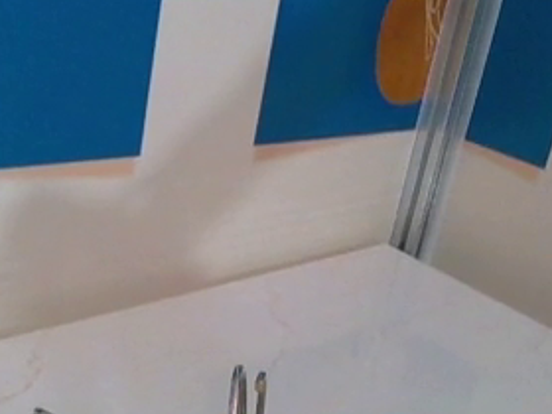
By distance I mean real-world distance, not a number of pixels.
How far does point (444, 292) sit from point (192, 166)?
300mm

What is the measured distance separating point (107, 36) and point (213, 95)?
122mm

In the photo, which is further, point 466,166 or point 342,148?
point 466,166

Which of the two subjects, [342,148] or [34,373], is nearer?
[34,373]

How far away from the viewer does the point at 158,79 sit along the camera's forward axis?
60.0 centimetres

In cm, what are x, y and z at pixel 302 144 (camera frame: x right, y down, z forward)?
(2.5, -6.1, 75.3)

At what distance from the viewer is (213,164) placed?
67.6cm

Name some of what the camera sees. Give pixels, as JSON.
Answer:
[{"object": "grey keyring", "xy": [235, 397]}]

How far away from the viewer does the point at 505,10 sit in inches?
32.77

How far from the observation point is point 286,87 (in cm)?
70.7

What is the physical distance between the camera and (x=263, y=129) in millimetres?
706

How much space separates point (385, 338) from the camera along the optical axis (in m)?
0.69

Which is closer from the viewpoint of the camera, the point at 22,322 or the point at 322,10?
the point at 22,322

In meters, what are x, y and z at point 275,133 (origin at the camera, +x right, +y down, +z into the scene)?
(-0.002, -0.069, 0.718)

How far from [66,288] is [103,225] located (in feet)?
0.19

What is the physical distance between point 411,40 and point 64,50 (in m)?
0.41

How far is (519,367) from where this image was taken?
2.239 feet

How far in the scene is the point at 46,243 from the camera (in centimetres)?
58.0
